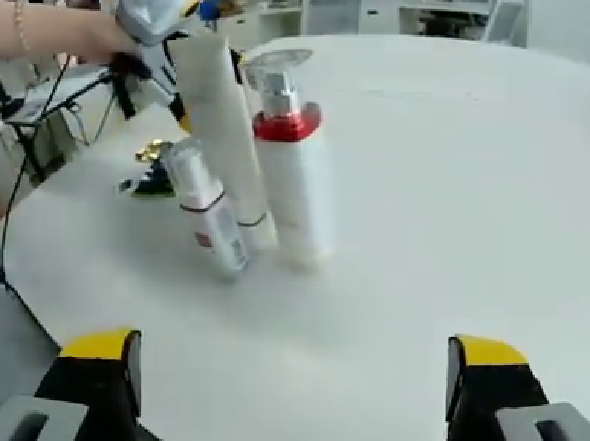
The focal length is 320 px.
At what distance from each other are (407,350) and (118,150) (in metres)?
0.565

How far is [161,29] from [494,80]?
64.3cm

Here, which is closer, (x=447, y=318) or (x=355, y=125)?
(x=447, y=318)

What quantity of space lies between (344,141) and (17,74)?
4.900 meters

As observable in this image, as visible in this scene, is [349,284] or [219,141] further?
[349,284]

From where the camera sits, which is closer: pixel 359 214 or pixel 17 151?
pixel 359 214

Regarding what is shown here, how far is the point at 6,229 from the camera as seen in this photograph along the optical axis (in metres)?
0.388

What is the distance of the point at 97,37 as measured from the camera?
0.791 feet

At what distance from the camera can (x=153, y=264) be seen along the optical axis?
291 millimetres

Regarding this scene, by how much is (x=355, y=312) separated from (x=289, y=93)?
0.518 feet

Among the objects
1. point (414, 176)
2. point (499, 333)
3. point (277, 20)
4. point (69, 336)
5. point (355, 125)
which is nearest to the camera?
point (499, 333)

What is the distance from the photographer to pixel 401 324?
21.3 centimetres

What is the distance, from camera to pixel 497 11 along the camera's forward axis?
1.194 m

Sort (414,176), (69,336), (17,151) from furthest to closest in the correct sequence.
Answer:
(17,151) > (414,176) > (69,336)

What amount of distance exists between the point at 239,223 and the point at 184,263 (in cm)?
7.2

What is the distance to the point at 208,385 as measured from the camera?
0.196 m

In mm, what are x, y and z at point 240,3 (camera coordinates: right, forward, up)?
(-511, 2554, 2085)

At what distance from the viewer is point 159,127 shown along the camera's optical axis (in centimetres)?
57.2

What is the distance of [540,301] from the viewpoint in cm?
19.6

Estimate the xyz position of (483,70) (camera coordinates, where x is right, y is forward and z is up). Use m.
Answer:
(0.442, 0.588, 0.330)

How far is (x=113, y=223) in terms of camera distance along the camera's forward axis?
35.2 centimetres

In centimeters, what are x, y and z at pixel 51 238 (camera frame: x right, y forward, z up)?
(-33.2, 34.8, -3.5)

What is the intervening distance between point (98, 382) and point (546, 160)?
0.472 m
